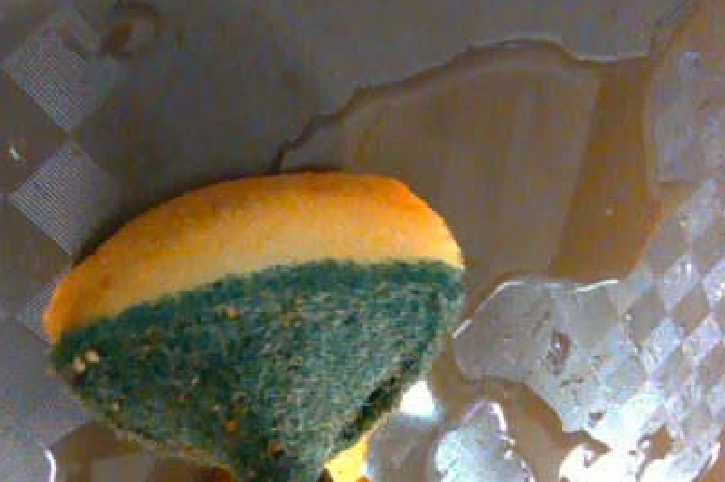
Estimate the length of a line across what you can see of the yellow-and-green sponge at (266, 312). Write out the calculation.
True span ≈ 4.8 cm
Edges: (130, 222), (398, 399)
Span in pixels = √((398 - 130)² + (399 - 222)²) = 321 px
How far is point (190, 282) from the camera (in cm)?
7.6
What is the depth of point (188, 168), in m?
0.092
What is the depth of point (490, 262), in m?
0.122
